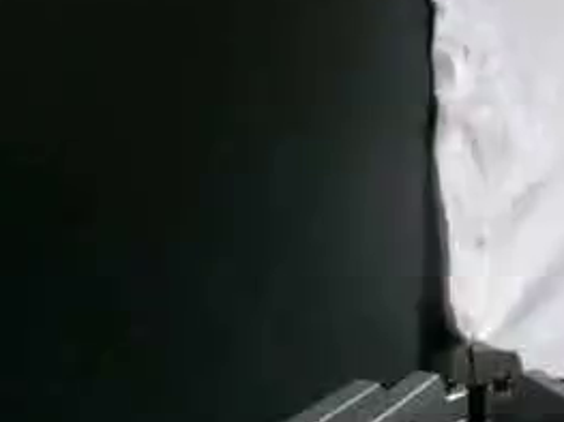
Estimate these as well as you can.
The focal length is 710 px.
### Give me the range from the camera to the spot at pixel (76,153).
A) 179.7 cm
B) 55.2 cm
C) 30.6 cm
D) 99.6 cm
C)

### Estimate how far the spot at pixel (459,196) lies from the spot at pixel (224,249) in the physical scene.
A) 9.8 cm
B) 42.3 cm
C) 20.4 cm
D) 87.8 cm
A)

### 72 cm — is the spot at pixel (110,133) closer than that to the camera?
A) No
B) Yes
B)

